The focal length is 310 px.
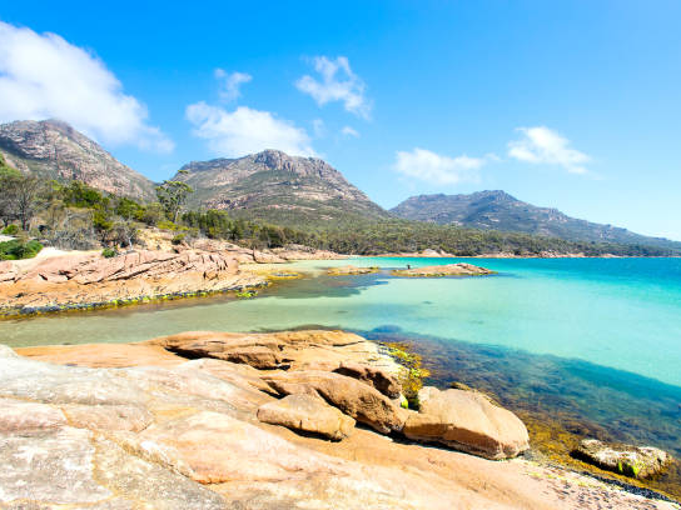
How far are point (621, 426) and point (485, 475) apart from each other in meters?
6.04

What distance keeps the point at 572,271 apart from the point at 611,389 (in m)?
65.6

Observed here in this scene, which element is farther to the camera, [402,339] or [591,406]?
[402,339]

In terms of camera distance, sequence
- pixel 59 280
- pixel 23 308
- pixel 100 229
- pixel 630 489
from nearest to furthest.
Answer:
pixel 630 489 < pixel 23 308 < pixel 59 280 < pixel 100 229

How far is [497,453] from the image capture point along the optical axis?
6.28m

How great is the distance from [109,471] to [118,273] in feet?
97.2

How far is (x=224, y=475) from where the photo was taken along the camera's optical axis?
132 inches

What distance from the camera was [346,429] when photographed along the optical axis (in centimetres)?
559

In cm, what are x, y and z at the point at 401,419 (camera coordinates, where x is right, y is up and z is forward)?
(131, -357, 659)

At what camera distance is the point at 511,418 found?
7.28 meters

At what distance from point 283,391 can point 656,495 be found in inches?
294

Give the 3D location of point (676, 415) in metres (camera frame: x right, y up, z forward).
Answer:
(9.94, -4.77, 9.03)

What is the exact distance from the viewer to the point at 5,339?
14744 mm

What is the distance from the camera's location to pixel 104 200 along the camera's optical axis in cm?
5455

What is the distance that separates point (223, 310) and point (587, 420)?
66.7 feet

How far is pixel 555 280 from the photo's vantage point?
4729 centimetres

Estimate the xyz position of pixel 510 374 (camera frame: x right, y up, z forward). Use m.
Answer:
(6.34, -4.49, 11.42)

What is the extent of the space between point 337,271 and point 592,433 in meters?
44.1

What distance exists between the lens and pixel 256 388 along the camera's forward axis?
6.90 meters

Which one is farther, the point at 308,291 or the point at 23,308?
the point at 308,291

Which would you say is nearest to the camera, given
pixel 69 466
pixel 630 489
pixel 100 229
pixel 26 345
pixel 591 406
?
pixel 69 466

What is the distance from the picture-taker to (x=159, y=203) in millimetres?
72929

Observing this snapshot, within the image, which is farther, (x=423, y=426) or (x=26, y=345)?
(x=26, y=345)
